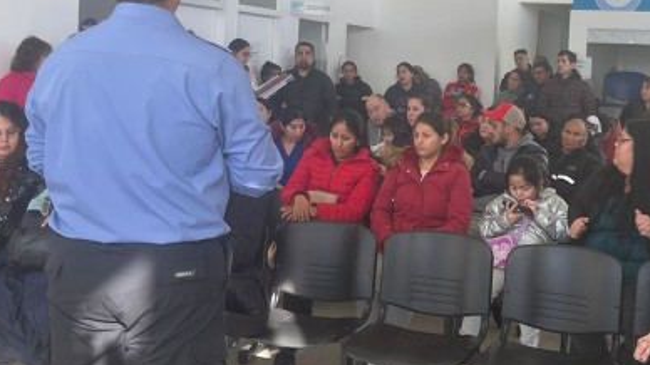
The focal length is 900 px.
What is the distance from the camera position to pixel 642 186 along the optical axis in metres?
3.86

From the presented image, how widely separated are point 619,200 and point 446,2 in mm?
8891

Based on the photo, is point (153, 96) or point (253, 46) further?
point (253, 46)

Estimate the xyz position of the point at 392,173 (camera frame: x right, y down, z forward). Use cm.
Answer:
(35, -5, 457)

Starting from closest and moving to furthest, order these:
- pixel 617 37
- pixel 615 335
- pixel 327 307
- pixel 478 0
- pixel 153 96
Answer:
1. pixel 153 96
2. pixel 615 335
3. pixel 327 307
4. pixel 617 37
5. pixel 478 0

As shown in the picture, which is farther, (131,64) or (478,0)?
(478,0)

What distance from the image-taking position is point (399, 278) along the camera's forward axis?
3.75m

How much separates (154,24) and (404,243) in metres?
1.89

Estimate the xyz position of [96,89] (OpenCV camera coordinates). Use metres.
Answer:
(-0.51, -0.21, 2.11)

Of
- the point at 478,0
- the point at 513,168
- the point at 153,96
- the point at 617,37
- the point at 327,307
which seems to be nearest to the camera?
the point at 153,96

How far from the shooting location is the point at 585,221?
4007 millimetres

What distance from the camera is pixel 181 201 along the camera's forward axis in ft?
6.98

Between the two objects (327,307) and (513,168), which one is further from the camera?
(327,307)

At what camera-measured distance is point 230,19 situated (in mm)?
9328

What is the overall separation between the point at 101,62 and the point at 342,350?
1.74 metres

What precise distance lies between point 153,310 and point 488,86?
35.4 ft

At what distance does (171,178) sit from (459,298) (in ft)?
5.98

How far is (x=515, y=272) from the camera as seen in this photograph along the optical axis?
11.7 ft

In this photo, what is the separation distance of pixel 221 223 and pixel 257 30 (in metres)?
7.93

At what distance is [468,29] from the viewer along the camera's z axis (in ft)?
40.9

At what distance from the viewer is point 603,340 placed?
371 centimetres

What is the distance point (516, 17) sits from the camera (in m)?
13.0

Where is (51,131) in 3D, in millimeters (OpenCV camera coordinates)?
(-637, -124, 2200)
